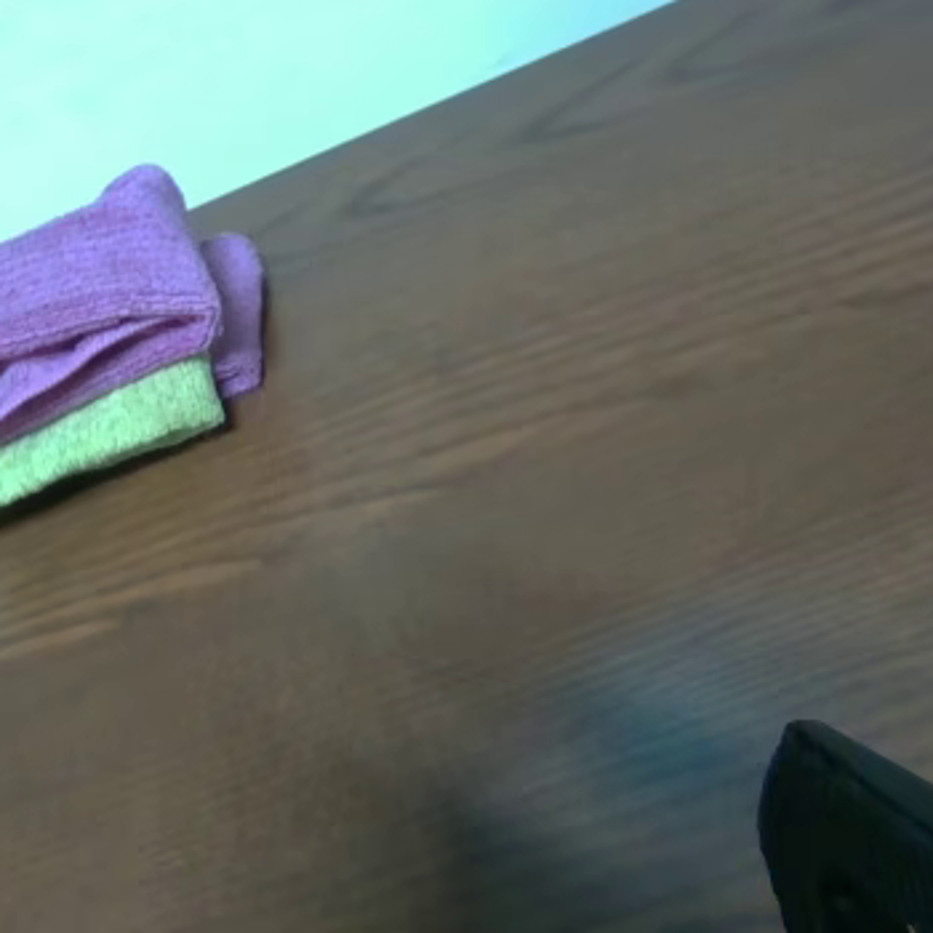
Suppose the lens faces north horizontally: is the purple cloth at 59,315 more to the east or west of the image centre?
Answer: West.
If this image were projected onto a see-through screen, is the purple cloth at 59,315 on the right or left for viewers behind the screen?
Answer: Right.
Was the camera aimed too far left to have the lime-green microfiber cloth at 158,411 centred?
Answer: No.
